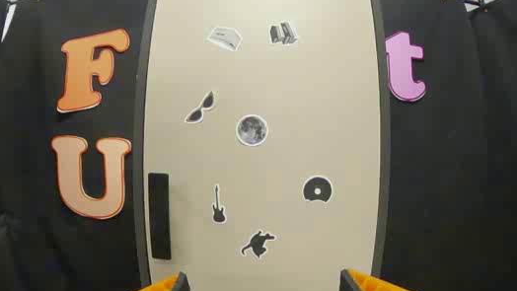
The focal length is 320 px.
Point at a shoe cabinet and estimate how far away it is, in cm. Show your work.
Location: (265, 170)
Edges: (143, 176), (383, 176)
Size in pixels = 383 - 143 = 240 px
Physical size: about 35.5 cm
Depth = focal length * physical size / size in pixels = 320 * 35.5 / 240 = 47.3 cm
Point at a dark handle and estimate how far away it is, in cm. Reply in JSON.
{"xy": [159, 216], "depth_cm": 43.9}
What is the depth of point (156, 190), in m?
0.441
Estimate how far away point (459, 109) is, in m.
1.089
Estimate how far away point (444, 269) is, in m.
1.041
